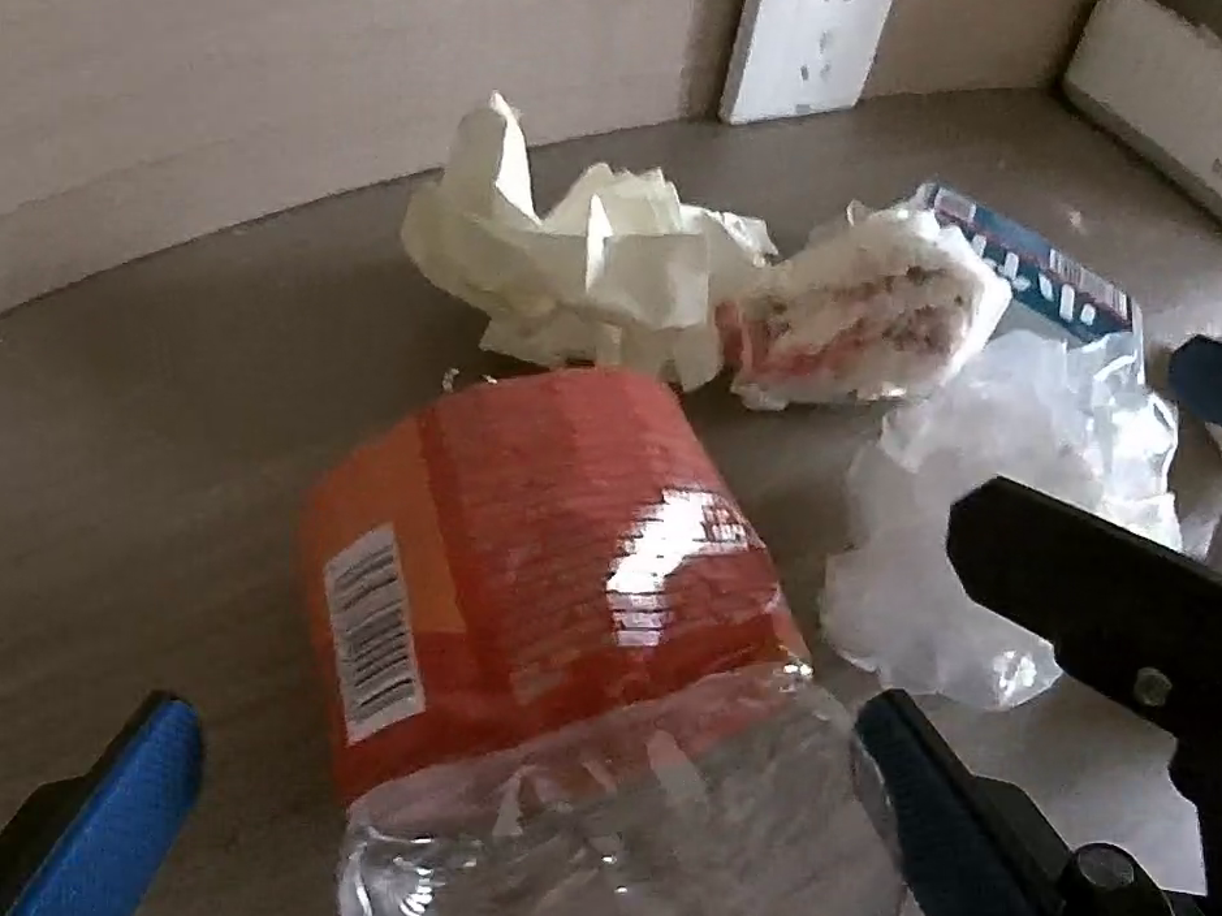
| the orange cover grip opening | 6.8 centimetres. |
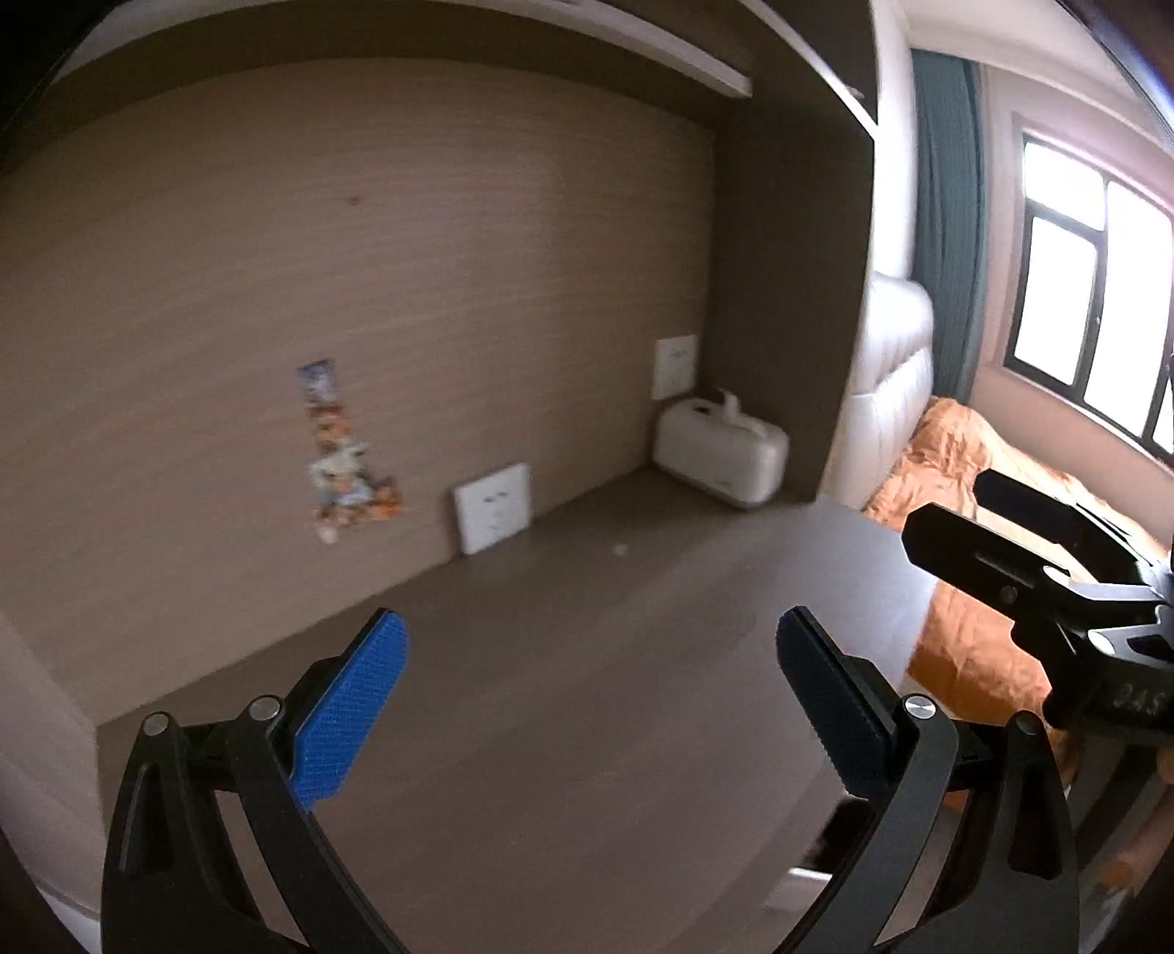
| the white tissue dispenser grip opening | 11.4 centimetres. |
